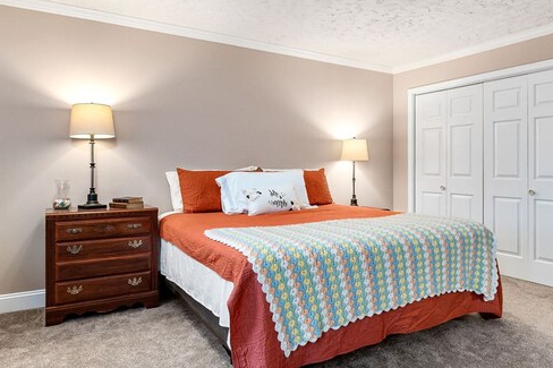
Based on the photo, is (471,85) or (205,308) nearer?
(205,308)

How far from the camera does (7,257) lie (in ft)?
9.66

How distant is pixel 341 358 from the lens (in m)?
2.11

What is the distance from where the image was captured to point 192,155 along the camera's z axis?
11.8 ft

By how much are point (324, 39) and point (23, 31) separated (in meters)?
2.59

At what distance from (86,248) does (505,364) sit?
270 centimetres

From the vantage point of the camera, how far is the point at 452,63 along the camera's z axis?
419 cm

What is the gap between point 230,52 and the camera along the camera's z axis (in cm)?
377

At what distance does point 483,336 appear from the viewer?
7.79 ft

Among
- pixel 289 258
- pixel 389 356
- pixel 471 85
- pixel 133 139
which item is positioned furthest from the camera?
pixel 471 85

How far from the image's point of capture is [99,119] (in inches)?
114

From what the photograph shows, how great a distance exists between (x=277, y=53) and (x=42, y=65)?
7.07 ft

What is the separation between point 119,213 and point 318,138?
7.75ft

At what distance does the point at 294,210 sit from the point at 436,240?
1.26 m

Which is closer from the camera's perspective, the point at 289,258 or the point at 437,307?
the point at 289,258

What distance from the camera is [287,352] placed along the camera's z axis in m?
1.72

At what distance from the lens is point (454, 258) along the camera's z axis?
92.2 inches

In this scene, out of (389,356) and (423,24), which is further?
(423,24)

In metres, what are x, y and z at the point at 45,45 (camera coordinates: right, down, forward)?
(-1.81, -1.09, 3.01)

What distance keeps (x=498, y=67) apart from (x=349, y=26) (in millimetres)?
1605

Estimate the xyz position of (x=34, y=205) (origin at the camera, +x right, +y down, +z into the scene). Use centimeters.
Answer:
(-188, 17, 301)

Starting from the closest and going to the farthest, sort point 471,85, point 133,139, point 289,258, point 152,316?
point 289,258, point 152,316, point 133,139, point 471,85

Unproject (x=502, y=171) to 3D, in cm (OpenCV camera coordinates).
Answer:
(226, -13, 377)
